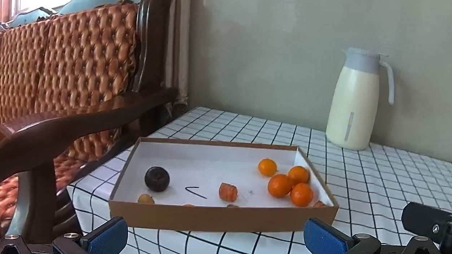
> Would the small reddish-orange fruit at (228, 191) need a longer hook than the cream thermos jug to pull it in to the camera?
no
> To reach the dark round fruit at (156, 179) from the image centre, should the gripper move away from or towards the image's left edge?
towards
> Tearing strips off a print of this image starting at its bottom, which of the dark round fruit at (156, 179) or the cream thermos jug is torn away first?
the dark round fruit
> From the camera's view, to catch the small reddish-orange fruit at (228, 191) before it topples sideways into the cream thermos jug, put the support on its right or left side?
right
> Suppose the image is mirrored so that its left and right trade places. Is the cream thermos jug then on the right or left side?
left
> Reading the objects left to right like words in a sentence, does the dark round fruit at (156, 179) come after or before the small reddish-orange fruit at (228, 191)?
before
